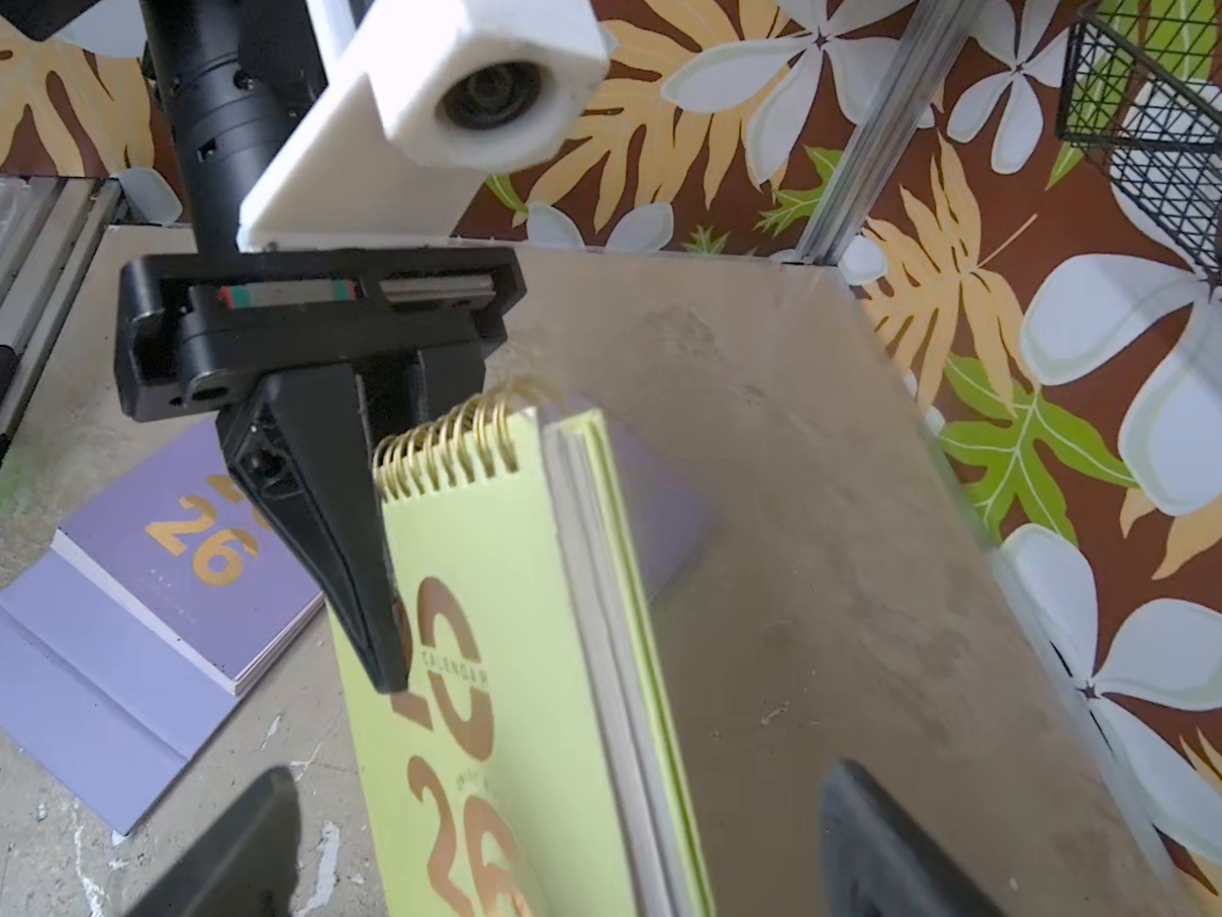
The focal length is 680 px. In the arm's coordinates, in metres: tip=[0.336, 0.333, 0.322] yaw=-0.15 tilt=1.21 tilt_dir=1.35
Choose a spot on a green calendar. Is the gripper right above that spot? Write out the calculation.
Green calendar: pixel (512, 757)
Spot straight below the gripper: (486, 910)
Error right in the picture ≈ -0.002 m
Error up in the picture ≈ 0.016 m
Picture right, in the arm's axes = (cos(yaw), sin(yaw)) = (cos(-0.15), sin(-0.15)) = (0.989, -0.149)
Picture up, in the arm's axes = (-sin(yaw), cos(yaw)) = (0.149, 0.989)
Move = error right · picture right + error up · picture up = -0.002 · (0.989, -0.149) + 0.016 · (0.149, 0.989) = (0.000, 0.016) m
Target = tip + move = (0.336, 0.333) + (0.000, 0.016) = (0.336, 0.349) m
Distance to move = √(0.000² + 0.016²) = 0.016 m
Lined up (within 0.02 m)? 0.016 < 0.02, so yes
